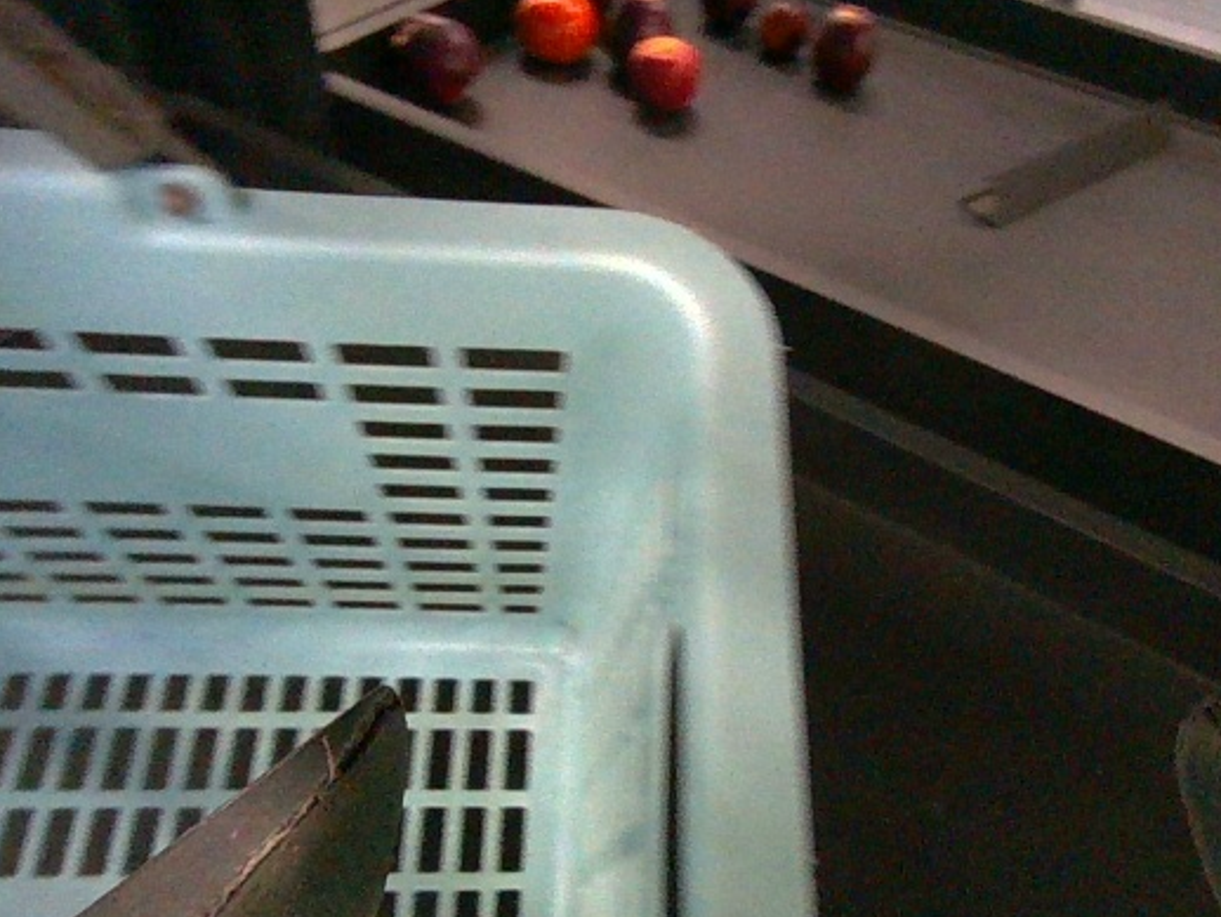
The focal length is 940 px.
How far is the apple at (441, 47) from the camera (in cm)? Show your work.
Real size ≈ 7.7 cm
Edges: (411, 84), (461, 24)
Size in the image = √((461 - 411)² + (84 - 24)²) = 78 px
Distance = focal length × real size / size in the image = 940 × 7.7 / 78 = 92.8 cm
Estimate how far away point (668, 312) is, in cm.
20.5
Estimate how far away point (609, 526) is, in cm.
27.6
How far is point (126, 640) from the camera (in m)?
0.34
